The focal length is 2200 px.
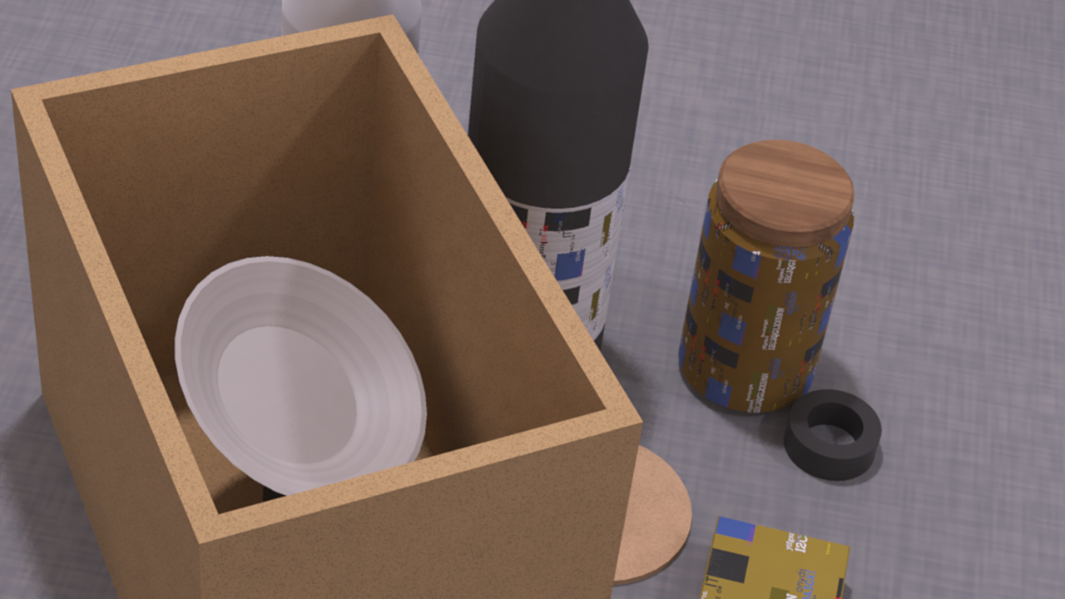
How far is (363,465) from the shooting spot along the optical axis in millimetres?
1106

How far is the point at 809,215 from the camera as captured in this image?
1171 millimetres

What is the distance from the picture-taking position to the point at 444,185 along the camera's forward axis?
109.2 centimetres

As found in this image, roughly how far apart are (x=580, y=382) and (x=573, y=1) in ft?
0.676

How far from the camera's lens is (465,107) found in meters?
1.437

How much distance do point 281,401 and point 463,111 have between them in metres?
0.378

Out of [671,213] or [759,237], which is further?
[671,213]

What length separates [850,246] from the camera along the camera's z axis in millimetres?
1374

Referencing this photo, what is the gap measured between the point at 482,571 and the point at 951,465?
374 mm

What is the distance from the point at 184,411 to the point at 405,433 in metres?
0.165

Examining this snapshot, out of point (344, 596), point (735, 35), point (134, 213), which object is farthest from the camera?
point (735, 35)

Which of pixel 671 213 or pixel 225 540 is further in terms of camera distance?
pixel 671 213

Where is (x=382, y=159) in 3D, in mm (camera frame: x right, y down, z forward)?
(-80, -75, 1178)

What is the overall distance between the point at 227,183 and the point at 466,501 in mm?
295

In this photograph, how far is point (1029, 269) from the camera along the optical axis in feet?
4.508

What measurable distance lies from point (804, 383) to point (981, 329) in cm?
13.8

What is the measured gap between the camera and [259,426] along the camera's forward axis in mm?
1093

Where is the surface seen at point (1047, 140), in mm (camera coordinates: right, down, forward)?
(343, -106, 1466)

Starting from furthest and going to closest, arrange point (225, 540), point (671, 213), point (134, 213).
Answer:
1. point (671, 213)
2. point (134, 213)
3. point (225, 540)

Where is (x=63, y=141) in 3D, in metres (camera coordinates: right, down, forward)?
(-0.233, -0.078, 1.095)

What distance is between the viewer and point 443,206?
1.101 metres

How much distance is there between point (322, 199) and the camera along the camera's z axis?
1.198 meters
